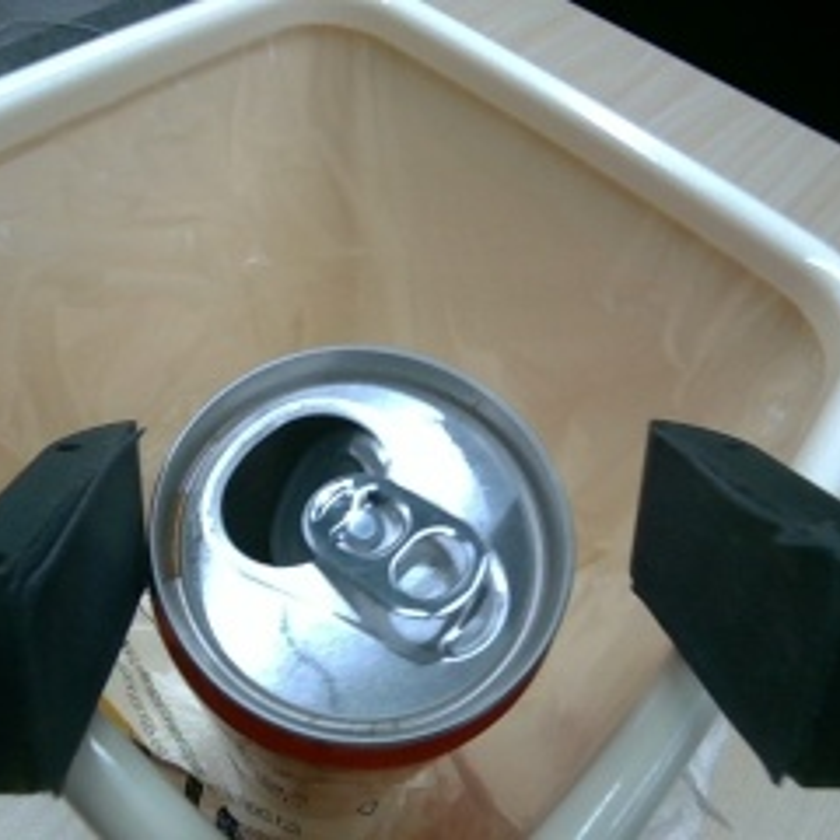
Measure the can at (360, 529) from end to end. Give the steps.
True size ≈ 5.4 cm
Opposite edges: (360, 348), (360, 768)
Size in the image = 768 - 348 = 420 px
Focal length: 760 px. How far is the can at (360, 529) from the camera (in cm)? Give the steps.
Distance = focal length × true size / size in the image = 760 × 5.4 / 420 = 9.8 cm
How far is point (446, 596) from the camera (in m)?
0.094
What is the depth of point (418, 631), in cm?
9.1
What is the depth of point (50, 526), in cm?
7.2
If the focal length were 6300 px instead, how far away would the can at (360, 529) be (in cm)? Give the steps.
Distance = focal length × true size / size in the image = 6300 × 5.4 / 420 = 81.0 cm
